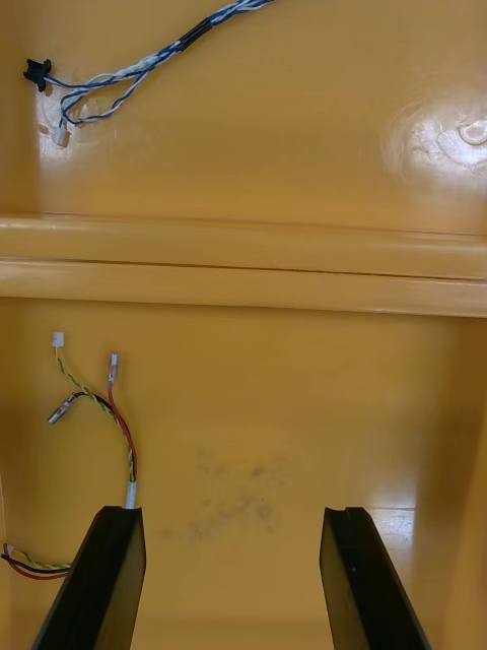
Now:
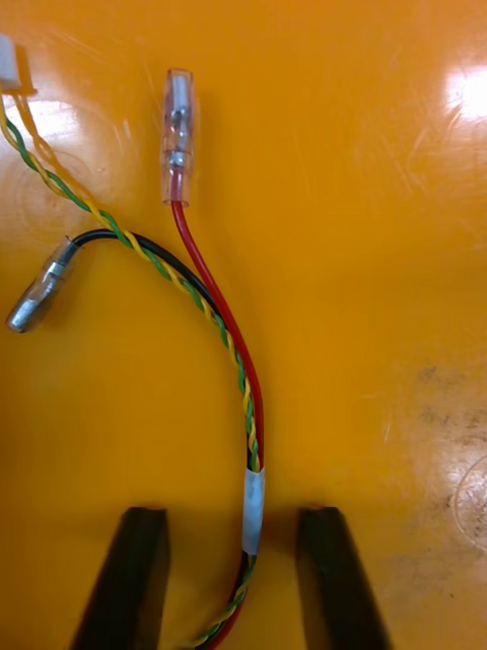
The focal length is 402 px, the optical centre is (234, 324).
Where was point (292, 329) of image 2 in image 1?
[149, 432]
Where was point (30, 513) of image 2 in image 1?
[41, 491]
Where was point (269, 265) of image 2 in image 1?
[142, 409]
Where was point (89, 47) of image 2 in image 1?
[87, 337]
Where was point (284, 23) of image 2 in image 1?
[151, 338]
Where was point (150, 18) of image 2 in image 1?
[108, 331]
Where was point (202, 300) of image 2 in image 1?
[116, 419]
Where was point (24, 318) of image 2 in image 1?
[54, 420]
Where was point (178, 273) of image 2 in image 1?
[109, 409]
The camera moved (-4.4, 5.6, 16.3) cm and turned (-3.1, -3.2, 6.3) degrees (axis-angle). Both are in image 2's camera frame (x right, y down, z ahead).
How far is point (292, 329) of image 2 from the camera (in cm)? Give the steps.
Match in image 1: (149, 432)
Lens distortion: small
With the camera's turn undone = (149, 432) rotated by (3.1, 3.2, -6.3) degrees = (184, 415)
Disparity in x = 184 - 292 = -108 px
Pixels from centre = 184 - 234 = -50 px
Depth = (focal length × move right - pixels from centre × move ahead) / disparity = (402 × (-4.4) - (-50) × 16.3) / (-108) = (-1768.8 - (-815)) / (-108) = -953.8 / (-108) = 8.8 cm
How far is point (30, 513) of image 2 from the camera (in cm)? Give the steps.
Match in image 1: (41, 491)
Lens distortion: small
With the camera's turn undone = (41, 491) rotated by (3.1, 3.2, -6.3) degrees = (89, 480)
Disparity in x = 89 - 30 = 59 px
Pixels from centre = 89 - 234 = -145 px
Depth = (focal length × move right - pixels from centre × move ahead) / disparity = (402 × (-4.4) - (-145) × 16.3) / 59 = (-1768.8 - (-2363.5)) / 59 = 594.7 / 59 = 10.1 cm
